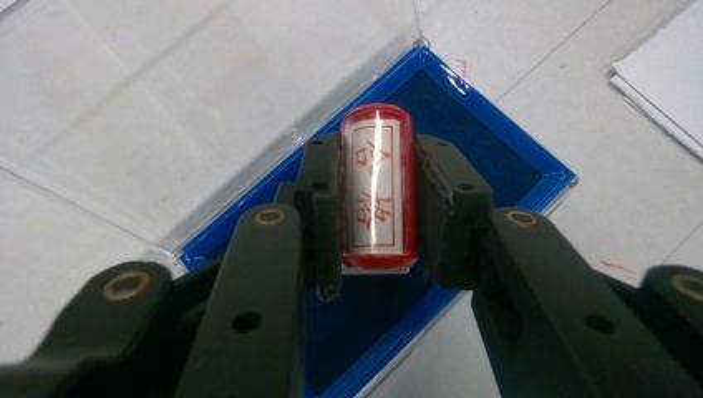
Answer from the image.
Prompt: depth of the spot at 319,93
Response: 16.9 centimetres.

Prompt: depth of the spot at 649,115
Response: 15.4 centimetres.

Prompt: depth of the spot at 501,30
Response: 17.1 centimetres.

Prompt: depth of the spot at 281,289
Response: 6.0 centimetres.

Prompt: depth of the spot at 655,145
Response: 15.2 centimetres.

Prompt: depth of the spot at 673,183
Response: 14.7 centimetres.

